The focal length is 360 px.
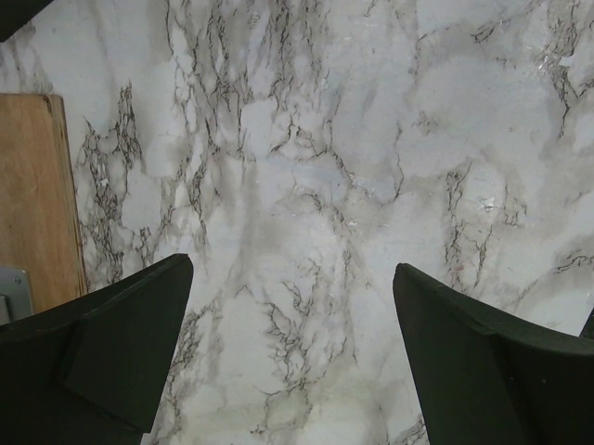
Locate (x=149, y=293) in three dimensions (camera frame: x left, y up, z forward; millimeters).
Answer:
(47, -21, 113)

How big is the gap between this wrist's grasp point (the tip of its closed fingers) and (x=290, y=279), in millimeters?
155

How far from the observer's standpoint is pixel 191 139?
0.293 metres

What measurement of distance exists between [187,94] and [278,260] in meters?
0.150

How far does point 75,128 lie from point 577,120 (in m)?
0.384

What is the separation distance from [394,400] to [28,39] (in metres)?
0.441

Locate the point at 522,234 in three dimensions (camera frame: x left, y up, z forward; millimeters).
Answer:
(-152, -5, 246)

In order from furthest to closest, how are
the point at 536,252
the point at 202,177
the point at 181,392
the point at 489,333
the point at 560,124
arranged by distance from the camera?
the point at 181,392 → the point at 202,177 → the point at 536,252 → the point at 560,124 → the point at 489,333

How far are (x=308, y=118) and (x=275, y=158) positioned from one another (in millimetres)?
39

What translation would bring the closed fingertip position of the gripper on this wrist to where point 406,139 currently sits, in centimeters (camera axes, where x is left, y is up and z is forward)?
(-8.0, 7.9, 10.1)

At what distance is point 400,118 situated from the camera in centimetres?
24.8

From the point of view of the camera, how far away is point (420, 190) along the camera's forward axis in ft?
0.841

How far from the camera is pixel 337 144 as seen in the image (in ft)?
0.864

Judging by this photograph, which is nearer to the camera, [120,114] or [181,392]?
[120,114]

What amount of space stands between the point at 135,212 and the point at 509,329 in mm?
317

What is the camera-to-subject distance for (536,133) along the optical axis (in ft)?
0.749

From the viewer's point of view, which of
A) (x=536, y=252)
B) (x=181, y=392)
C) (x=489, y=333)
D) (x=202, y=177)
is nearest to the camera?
(x=489, y=333)

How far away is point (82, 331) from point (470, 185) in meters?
0.240

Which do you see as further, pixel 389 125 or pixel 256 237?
pixel 256 237

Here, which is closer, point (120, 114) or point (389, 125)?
point (389, 125)

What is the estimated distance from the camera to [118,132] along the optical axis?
1.016 ft

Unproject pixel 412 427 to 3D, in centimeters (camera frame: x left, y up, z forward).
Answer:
(-9.7, -17.2, 30.8)

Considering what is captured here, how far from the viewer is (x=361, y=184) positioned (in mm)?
266

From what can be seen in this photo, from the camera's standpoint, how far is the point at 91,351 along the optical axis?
0.273ft

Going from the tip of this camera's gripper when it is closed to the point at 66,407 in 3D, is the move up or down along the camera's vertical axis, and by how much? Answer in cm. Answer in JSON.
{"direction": "down", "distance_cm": 1.9}

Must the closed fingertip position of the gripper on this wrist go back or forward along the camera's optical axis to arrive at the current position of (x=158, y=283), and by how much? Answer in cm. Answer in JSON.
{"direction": "back", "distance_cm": 3.0}

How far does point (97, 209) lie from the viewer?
33.7 cm
